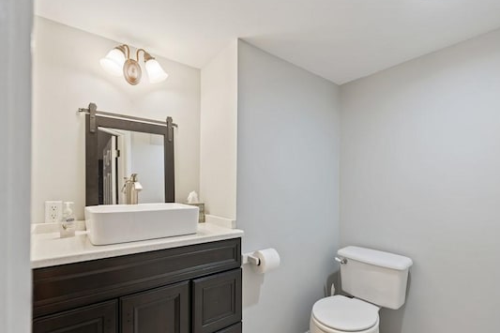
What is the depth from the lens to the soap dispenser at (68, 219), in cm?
131.2
